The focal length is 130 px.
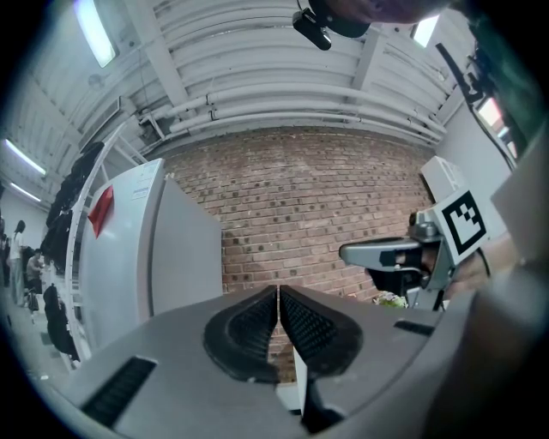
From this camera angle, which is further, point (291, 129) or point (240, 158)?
point (291, 129)

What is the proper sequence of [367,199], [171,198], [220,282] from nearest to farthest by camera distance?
[171,198] → [220,282] → [367,199]

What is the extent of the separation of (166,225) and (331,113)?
64.32 inches

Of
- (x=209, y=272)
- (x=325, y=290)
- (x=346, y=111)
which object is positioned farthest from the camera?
(x=346, y=111)

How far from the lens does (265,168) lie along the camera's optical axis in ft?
3.37

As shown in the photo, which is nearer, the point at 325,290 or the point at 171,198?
the point at 171,198

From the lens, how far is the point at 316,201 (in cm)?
92.1

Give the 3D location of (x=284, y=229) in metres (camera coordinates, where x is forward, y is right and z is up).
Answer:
(0.860, 0.049, -0.058)

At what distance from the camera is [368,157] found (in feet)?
3.55

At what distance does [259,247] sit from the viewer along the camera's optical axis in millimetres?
823

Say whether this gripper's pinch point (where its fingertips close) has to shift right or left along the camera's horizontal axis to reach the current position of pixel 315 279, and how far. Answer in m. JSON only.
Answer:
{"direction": "right", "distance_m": 0.232}

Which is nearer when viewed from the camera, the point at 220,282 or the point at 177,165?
the point at 220,282

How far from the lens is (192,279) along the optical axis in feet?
1.41

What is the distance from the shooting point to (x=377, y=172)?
40.05 inches

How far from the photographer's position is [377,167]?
1.04 meters

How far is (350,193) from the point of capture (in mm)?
942

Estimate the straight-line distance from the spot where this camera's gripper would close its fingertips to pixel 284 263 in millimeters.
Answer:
712

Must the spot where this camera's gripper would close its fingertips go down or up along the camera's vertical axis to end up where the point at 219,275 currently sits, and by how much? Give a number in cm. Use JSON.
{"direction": "down", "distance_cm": 26.1}

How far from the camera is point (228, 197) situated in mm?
946

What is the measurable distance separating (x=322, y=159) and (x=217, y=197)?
0.96 meters

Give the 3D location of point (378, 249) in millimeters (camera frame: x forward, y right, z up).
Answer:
(128, 120, -34)

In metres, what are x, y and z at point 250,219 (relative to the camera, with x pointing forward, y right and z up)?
(0.887, -0.188, 0.011)

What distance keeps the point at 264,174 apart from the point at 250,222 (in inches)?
16.41

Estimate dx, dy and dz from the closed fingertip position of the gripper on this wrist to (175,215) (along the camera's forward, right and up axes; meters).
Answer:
(0.272, -0.363, 0.071)

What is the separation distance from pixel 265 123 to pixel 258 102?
25.9cm

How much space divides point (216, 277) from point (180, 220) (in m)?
0.38

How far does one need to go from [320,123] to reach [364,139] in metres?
0.56
